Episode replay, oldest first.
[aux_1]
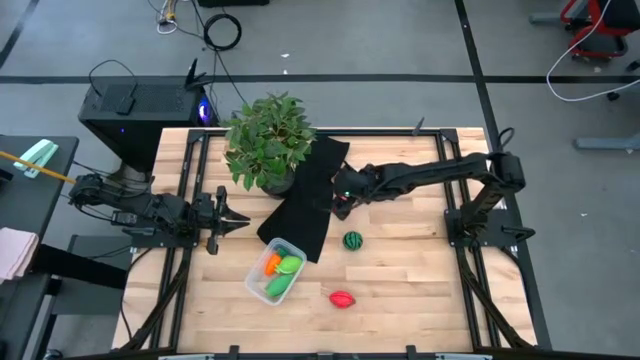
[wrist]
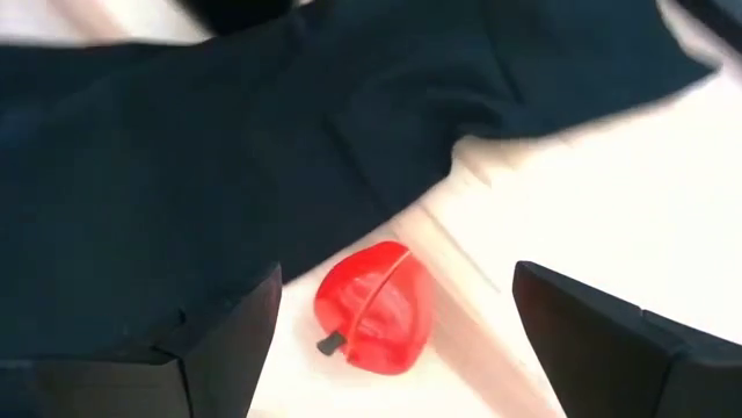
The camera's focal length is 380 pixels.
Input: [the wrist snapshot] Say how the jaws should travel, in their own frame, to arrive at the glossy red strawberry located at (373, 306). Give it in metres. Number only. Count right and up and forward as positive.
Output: (-0.008, -0.042, +0.044)
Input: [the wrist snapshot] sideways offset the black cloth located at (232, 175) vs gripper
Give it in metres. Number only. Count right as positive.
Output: -0.092
